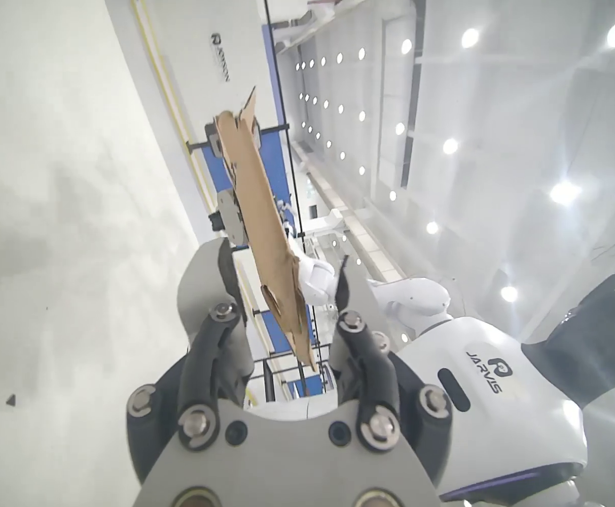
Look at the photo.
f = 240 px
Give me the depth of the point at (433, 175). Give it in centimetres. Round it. Close to 487 centimetres.
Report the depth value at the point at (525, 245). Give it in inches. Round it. Around 145 inches.
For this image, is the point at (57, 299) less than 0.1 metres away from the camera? No
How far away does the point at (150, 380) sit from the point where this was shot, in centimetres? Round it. It's 31 centimetres away.
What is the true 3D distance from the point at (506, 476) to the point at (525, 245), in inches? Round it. Around 179 inches.
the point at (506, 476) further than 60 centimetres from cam No
